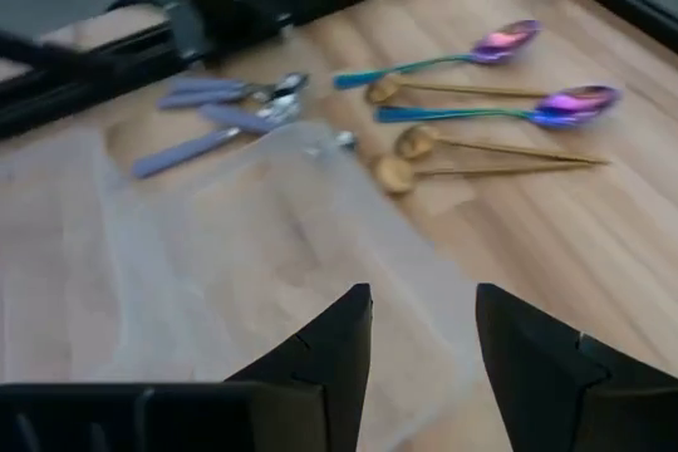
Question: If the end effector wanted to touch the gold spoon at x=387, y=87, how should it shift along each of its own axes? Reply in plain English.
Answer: Shift 2 centimetres to the left, 5 centimetres up and 34 centimetres forward.

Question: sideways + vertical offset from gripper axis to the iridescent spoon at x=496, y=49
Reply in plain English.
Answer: Shift 9 centimetres to the right and 8 centimetres up.

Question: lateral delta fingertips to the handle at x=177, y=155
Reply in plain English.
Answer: Around 22 centimetres to the left.

